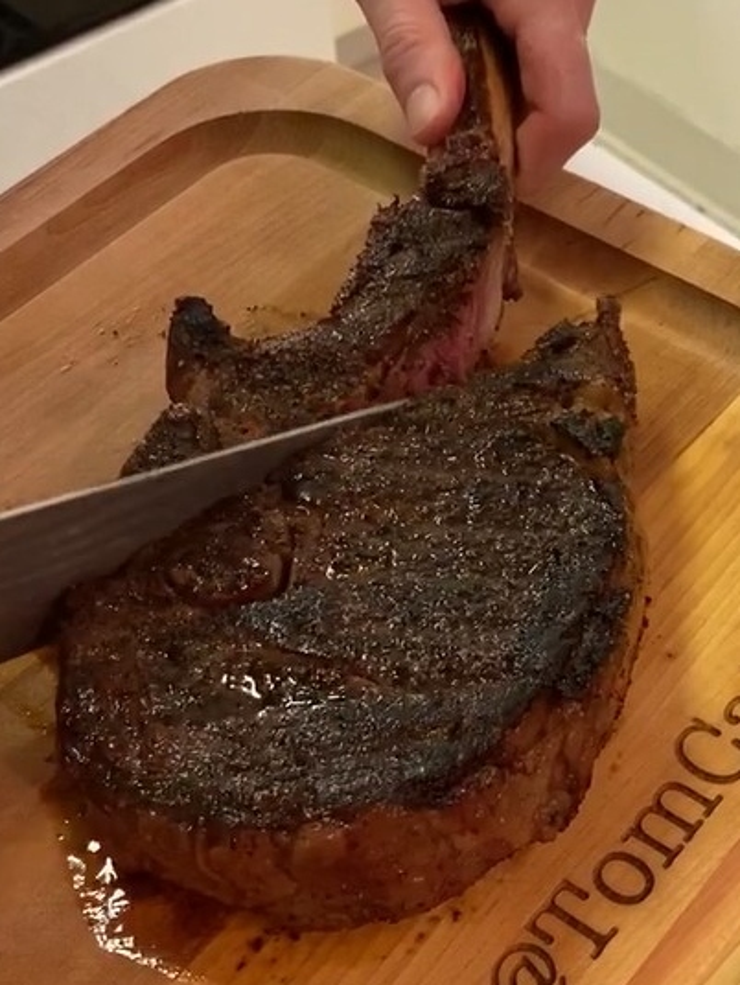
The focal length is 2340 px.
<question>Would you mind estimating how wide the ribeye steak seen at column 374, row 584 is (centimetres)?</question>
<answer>~15.2 centimeters</answer>
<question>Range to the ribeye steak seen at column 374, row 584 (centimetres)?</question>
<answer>~66.1 centimeters</answer>
